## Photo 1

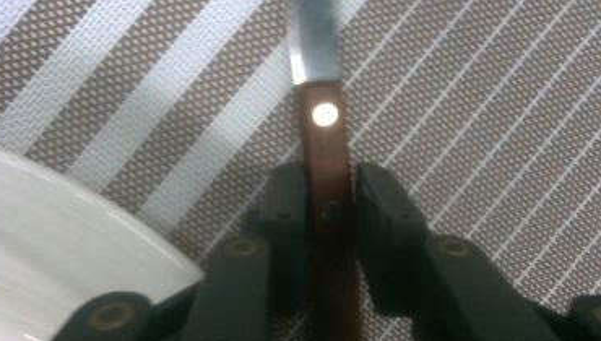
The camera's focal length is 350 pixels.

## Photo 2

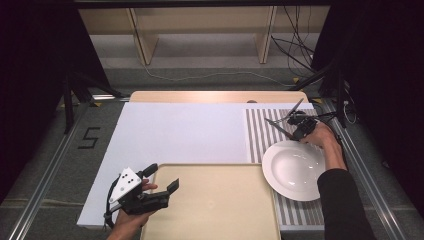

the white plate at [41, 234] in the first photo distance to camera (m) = 0.080
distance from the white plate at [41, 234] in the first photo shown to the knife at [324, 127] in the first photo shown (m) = 0.070
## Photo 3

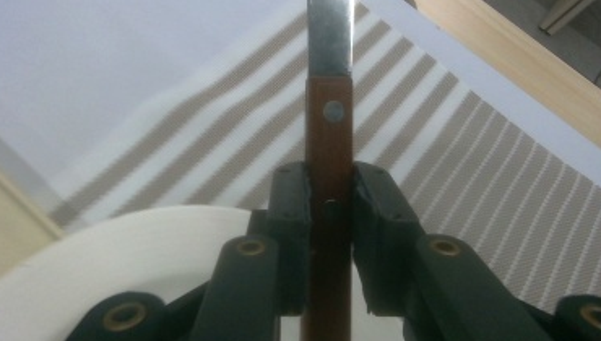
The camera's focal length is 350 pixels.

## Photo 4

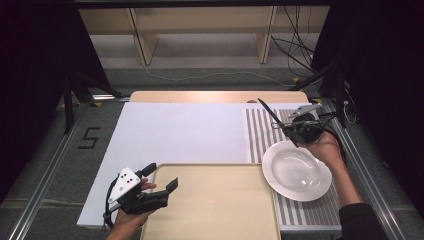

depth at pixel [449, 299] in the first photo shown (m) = 0.057
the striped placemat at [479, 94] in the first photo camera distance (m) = 0.121
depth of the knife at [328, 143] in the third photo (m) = 0.084
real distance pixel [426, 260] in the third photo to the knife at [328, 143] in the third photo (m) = 0.034
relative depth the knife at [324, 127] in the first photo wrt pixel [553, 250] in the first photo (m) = -0.044
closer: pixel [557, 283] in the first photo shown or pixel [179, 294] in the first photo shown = pixel [179, 294] in the first photo shown
